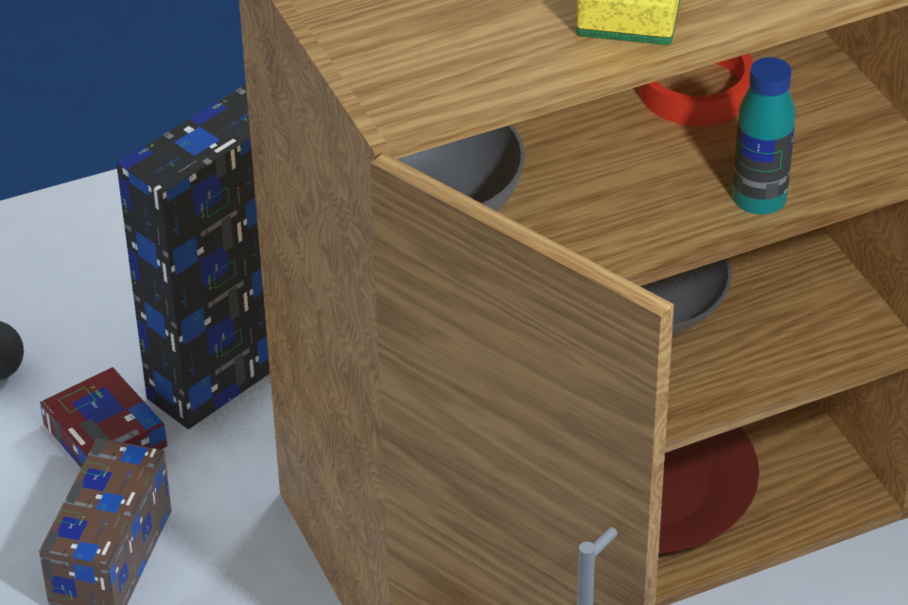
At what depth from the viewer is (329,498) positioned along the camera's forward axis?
2189 millimetres

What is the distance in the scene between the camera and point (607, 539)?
1.817 m

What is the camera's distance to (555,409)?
179.1cm

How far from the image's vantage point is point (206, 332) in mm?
2362

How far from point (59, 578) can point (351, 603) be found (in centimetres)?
24.6

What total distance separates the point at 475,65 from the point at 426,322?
182 millimetres

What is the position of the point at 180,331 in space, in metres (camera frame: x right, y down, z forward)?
(-0.240, 0.025, 2.333)

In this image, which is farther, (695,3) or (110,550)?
(110,550)

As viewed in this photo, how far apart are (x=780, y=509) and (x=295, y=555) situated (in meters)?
0.425

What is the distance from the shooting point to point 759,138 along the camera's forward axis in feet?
6.465

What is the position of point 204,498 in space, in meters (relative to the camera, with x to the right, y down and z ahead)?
(-0.221, 0.174, 2.353)

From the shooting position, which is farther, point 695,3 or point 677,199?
point 677,199

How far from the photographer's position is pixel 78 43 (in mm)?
4345

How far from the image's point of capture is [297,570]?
7.516 feet

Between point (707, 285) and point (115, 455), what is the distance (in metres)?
0.527

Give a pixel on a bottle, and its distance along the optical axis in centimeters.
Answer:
[764, 139], 197.0 centimeters

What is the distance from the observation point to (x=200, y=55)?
4.318 metres

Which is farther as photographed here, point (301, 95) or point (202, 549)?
point (202, 549)
